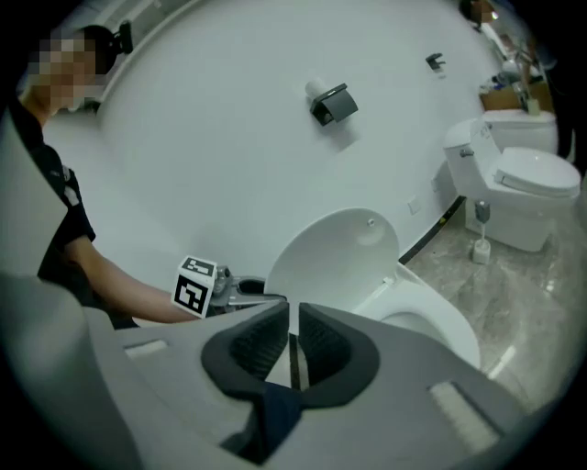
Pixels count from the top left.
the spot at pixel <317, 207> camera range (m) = 0.68
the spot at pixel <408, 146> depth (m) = 0.57
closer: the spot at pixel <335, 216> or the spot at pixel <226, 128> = spot at pixel <335, 216>
